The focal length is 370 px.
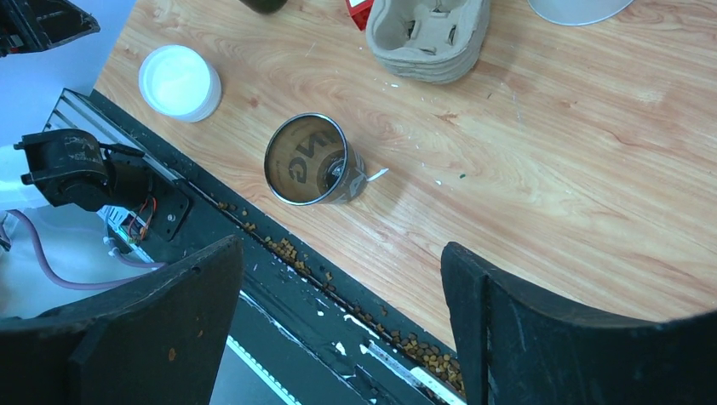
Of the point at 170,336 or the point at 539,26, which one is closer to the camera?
the point at 170,336

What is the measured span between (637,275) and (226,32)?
57.8cm

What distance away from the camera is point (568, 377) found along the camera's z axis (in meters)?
0.061

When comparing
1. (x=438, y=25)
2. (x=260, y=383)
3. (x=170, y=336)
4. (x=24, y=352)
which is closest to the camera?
(x=24, y=352)

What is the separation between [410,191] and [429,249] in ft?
0.216

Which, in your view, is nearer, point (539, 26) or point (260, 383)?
point (539, 26)

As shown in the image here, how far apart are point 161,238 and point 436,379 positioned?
0.411 meters

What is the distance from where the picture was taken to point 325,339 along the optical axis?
16.10 inches

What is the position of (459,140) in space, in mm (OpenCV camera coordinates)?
(106, -65, 383)

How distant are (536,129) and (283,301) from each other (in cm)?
33.4

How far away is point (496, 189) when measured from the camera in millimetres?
363

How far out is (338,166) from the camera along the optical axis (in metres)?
0.406

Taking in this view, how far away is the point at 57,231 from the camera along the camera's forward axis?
2.029 ft

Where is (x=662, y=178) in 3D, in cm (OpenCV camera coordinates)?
(26.2, -2.1, 31.3)

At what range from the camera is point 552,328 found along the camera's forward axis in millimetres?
65

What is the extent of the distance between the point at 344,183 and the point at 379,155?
82 mm

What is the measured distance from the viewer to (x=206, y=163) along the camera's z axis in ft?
1.675

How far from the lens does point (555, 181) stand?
34.4 centimetres

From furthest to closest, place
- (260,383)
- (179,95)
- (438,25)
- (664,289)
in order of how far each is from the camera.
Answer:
(179,95) > (260,383) > (438,25) > (664,289)

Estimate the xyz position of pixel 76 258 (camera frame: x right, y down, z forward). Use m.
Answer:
(-0.463, 0.092, 0.590)

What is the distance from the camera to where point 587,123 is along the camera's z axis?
1.116 feet

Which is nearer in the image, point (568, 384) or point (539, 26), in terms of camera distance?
point (568, 384)

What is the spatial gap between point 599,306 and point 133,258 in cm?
58.9
